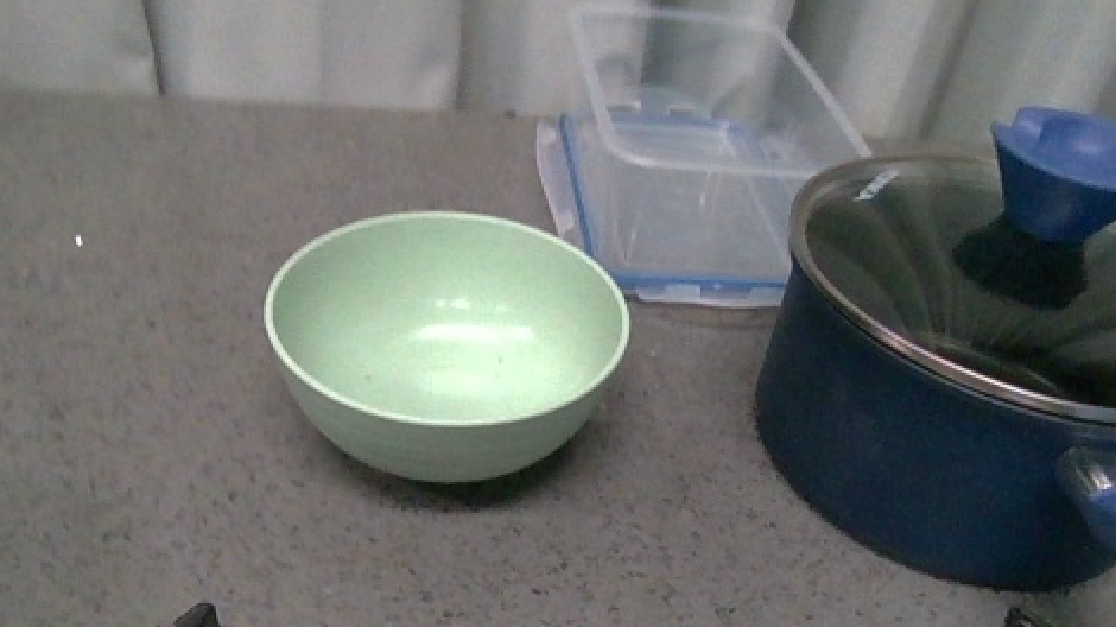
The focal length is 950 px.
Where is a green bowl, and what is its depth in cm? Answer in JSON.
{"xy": [445, 343], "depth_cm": 41.2}
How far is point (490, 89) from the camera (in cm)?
64.1
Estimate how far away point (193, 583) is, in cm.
31.7
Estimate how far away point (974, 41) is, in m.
0.666
